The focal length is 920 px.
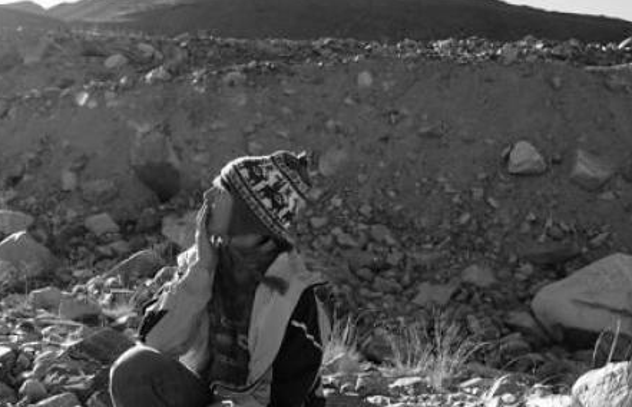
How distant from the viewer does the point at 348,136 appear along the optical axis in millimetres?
9075

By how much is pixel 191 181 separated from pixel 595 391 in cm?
530

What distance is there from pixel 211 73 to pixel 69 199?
2074 mm

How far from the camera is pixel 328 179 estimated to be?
8.73m

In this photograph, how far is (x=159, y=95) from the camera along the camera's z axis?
31.7 feet

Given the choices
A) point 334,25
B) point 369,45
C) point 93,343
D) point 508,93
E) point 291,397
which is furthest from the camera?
point 334,25

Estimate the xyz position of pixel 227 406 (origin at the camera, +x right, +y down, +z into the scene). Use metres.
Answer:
(-0.25, 0.56, 2.54)

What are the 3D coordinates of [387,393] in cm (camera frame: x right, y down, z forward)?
(38, 102, 492)

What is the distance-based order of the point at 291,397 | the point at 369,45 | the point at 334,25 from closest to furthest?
the point at 291,397 < the point at 369,45 < the point at 334,25

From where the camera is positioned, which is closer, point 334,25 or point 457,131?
point 457,131

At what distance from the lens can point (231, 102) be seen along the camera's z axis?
9451mm

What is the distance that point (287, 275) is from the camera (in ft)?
8.53

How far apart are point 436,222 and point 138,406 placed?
6.01m

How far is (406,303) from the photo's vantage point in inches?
299

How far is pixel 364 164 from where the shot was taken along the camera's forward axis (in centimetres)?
887

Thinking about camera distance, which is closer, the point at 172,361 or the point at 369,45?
the point at 172,361

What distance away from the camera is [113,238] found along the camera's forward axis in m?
8.37

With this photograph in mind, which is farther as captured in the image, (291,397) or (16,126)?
(16,126)

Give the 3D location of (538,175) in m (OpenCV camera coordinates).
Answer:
(2.08, -0.26, 8.67)

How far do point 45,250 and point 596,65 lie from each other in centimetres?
600

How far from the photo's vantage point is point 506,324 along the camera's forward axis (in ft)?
24.4

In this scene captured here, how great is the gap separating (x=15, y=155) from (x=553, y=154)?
5526 millimetres

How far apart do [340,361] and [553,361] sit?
1973mm
